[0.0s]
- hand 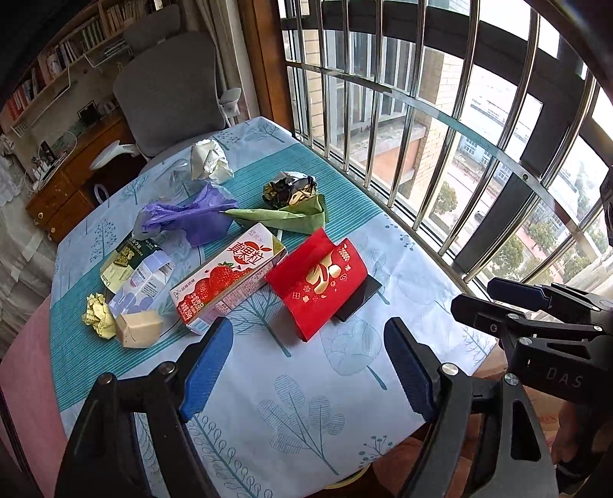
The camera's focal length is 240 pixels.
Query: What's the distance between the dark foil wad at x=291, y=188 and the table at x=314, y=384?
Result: 22.0 cm
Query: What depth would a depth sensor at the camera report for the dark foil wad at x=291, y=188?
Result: 27.8 cm
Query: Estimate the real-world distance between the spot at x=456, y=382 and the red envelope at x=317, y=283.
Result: 16.0 cm
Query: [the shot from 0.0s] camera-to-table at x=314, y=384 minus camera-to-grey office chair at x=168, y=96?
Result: -45.1 cm
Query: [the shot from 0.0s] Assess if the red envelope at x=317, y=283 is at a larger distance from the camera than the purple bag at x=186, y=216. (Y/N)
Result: N
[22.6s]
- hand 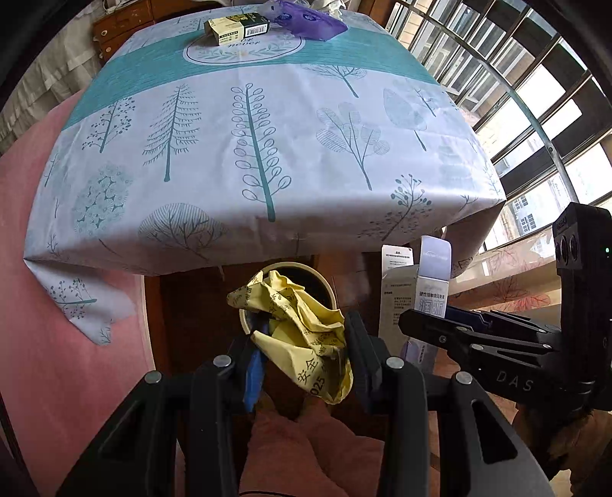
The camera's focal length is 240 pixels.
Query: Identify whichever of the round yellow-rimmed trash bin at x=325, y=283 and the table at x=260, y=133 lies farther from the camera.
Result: the round yellow-rimmed trash bin
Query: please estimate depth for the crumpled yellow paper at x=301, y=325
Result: 10.6 cm
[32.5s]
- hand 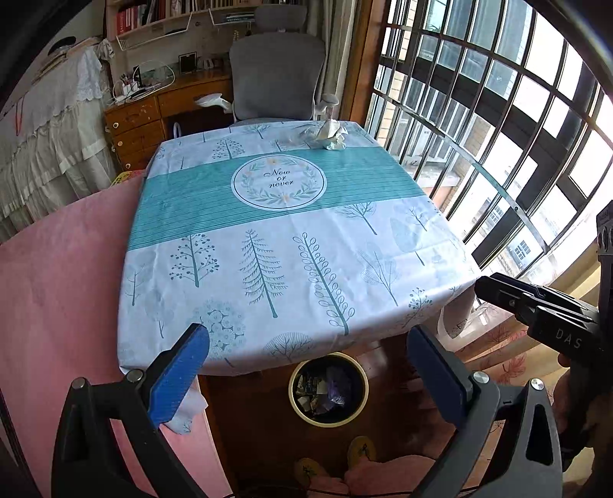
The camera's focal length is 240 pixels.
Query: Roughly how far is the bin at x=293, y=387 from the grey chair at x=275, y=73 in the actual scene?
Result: 132.9 cm
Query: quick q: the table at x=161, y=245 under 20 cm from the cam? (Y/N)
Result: N
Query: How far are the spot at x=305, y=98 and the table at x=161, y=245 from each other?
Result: 103.5 cm
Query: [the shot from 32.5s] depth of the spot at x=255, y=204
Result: 43.2 cm
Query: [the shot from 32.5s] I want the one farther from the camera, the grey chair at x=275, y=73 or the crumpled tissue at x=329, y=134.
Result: the grey chair
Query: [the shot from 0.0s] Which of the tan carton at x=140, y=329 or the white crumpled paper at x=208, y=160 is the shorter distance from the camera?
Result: the tan carton
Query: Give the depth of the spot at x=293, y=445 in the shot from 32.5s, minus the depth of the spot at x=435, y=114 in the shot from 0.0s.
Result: 30.1 cm
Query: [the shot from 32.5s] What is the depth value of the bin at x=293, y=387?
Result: 62.9 cm
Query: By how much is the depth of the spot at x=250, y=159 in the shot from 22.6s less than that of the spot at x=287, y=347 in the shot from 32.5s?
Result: 10.7 cm
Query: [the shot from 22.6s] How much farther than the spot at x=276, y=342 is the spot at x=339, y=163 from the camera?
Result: 11.2 cm
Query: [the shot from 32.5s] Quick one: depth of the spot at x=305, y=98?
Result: 98.7 cm
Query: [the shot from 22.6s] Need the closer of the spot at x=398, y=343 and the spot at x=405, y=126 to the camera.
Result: the spot at x=398, y=343
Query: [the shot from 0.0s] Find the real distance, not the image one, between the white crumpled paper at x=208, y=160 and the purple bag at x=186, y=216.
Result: 10.3 cm
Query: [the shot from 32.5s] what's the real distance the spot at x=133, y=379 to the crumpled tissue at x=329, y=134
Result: 61.2 cm
